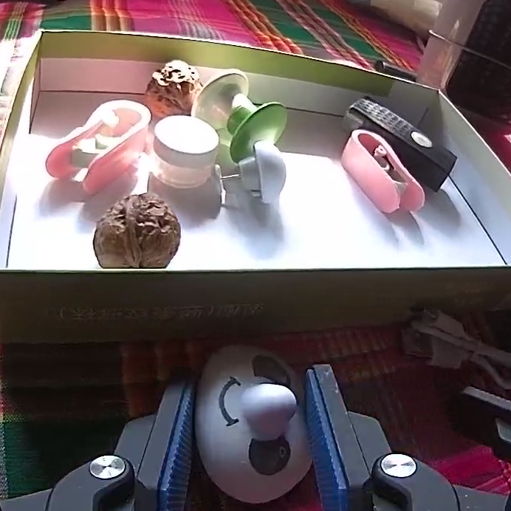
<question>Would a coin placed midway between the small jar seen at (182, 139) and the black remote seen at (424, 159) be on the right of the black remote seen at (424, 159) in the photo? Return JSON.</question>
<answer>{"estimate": "no"}</answer>
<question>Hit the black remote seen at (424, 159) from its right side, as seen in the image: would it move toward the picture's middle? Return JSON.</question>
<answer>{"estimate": "yes"}</answer>
